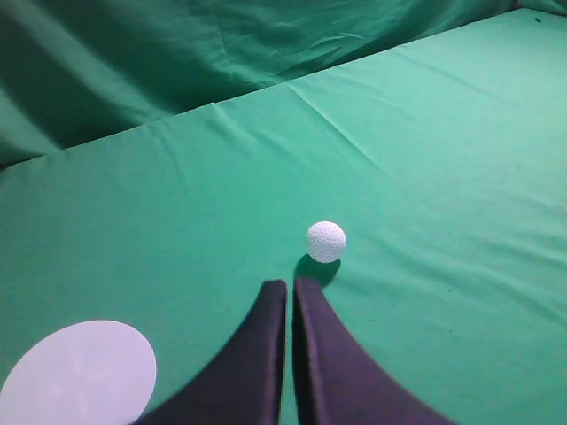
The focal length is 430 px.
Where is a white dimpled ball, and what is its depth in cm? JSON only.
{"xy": [325, 235], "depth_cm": 40.9}
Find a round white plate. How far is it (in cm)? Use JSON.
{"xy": [87, 375], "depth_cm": 36.0}
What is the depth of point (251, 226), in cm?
48.5
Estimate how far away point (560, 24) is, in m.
0.82
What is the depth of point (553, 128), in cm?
56.6
